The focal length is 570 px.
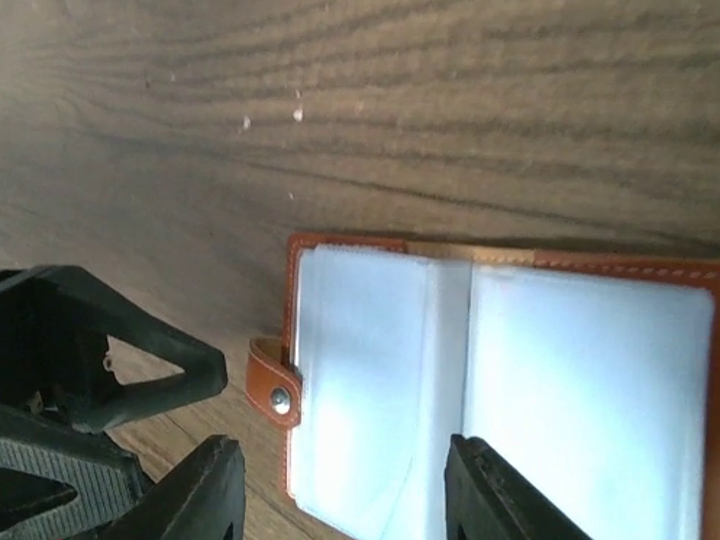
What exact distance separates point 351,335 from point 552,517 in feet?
0.390

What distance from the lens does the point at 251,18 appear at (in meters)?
0.228

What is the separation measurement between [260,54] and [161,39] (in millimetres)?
86

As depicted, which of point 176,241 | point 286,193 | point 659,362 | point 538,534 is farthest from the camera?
point 176,241

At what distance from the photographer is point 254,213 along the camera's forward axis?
233 millimetres

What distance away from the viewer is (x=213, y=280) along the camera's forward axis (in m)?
0.256

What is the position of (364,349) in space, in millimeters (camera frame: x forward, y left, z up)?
(180, -1, -25)

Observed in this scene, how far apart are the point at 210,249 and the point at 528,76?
161 mm

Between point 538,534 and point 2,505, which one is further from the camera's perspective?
point 2,505

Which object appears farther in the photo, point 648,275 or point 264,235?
point 264,235

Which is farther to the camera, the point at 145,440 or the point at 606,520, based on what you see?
the point at 145,440

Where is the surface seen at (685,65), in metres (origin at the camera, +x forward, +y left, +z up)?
(0.124, -0.071, 0.044)

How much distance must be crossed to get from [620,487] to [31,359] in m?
0.198

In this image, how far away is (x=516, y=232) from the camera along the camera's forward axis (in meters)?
0.154

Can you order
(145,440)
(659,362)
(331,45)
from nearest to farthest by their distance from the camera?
1. (659,362)
2. (331,45)
3. (145,440)

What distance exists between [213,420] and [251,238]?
0.091 meters

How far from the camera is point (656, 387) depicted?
11.9 centimetres

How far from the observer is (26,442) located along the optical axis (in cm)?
13.7

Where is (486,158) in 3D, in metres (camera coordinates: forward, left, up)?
(0.158, -0.035, 0.031)

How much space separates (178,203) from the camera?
275 mm

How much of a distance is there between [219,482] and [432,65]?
0.446ft

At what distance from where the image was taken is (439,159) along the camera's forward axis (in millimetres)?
169

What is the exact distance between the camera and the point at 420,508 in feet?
0.544
